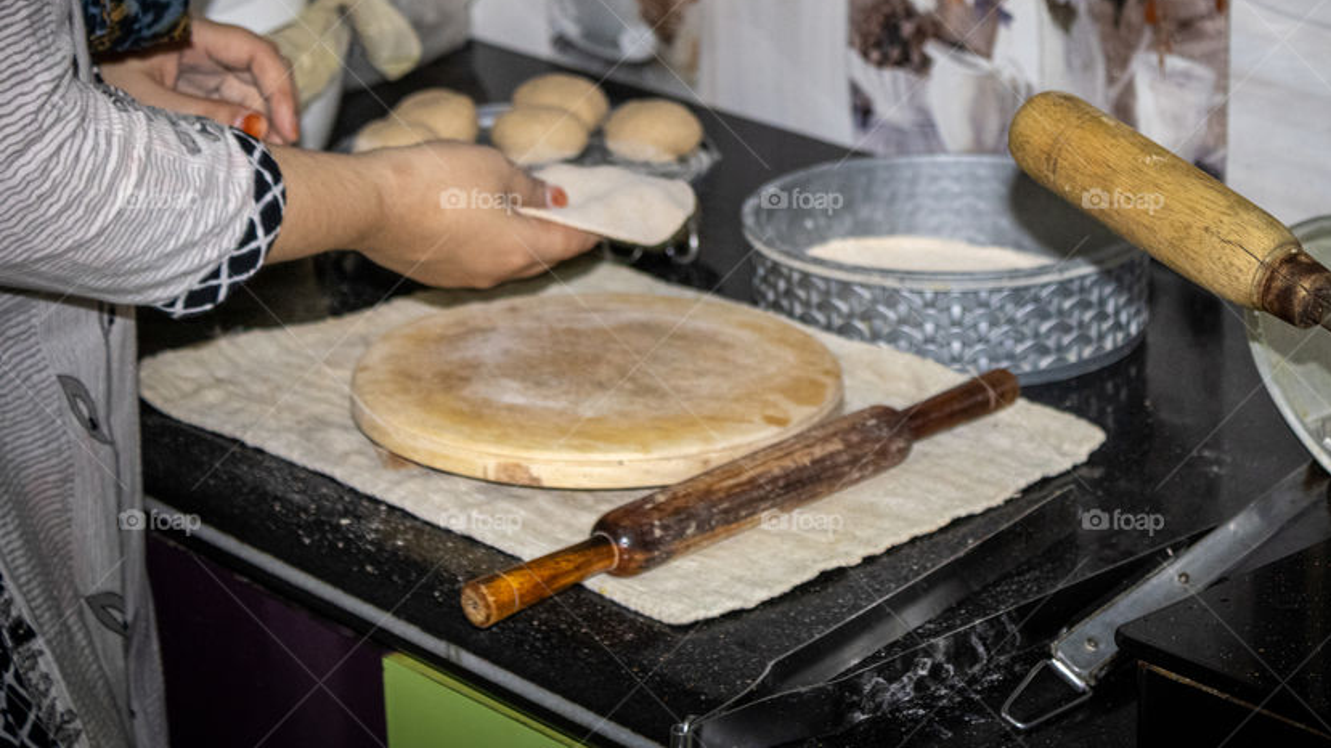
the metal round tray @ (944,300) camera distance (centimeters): 144.2
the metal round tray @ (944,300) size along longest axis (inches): 9.2
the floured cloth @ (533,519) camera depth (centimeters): 131.0
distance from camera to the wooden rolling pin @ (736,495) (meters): 1.277
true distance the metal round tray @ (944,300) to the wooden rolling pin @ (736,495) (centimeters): 21.8
